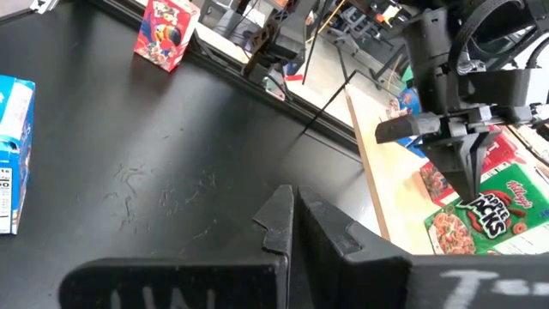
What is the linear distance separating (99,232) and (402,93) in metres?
0.496

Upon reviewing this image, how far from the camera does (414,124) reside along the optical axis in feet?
0.843

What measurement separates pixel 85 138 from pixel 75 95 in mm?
79

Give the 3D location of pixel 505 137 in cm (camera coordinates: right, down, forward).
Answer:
(30.3, -1.8, 35.8)

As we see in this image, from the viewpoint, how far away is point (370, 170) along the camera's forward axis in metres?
0.374

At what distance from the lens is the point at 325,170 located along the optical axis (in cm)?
58.9

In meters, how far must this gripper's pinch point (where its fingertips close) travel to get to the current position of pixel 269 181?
0.367

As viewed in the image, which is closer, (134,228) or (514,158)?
(134,228)

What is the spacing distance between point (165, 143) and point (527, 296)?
0.421 meters

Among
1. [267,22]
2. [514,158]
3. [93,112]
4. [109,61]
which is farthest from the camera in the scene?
[267,22]

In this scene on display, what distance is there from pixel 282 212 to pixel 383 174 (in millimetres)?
338

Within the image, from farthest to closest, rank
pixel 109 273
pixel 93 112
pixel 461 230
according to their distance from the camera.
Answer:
pixel 93 112, pixel 461 230, pixel 109 273

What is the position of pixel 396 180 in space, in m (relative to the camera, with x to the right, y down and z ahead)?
(0.176, 0.041, 0.394)

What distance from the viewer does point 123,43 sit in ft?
1.671

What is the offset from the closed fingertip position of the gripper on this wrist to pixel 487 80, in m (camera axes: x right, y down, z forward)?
(0.192, -0.086, 0.150)

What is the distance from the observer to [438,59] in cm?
29.3

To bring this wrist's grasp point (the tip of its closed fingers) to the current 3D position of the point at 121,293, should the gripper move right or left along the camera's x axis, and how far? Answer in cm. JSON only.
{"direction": "left", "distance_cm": 3.0}

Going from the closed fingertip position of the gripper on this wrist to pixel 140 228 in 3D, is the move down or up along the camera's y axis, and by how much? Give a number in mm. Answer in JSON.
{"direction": "down", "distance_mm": 68}

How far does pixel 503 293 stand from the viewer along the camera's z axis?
0.035 m

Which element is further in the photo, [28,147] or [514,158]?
[514,158]

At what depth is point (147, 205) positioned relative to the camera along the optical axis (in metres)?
0.333

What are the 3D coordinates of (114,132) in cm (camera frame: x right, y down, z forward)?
(-21.4, -2.6, 37.5)

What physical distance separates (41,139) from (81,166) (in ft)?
0.180

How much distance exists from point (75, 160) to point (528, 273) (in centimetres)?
39.0

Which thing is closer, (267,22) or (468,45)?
(468,45)

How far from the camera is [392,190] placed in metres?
0.367

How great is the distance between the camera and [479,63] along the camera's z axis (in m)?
0.286
